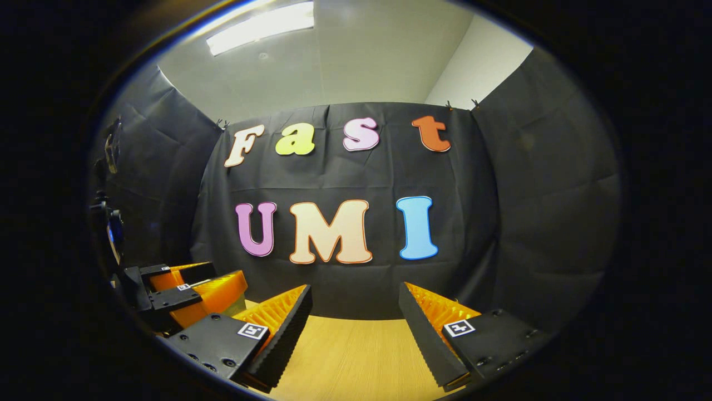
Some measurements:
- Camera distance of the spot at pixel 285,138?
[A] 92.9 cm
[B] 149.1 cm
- A
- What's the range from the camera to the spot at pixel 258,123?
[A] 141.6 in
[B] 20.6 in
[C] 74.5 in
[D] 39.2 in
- D
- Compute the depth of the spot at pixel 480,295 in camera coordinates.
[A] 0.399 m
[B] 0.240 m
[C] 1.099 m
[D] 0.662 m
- D
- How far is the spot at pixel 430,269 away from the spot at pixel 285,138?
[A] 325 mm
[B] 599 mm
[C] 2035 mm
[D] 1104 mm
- D
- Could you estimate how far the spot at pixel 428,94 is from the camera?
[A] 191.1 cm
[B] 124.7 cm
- A
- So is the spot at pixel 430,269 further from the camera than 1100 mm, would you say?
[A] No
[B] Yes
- A
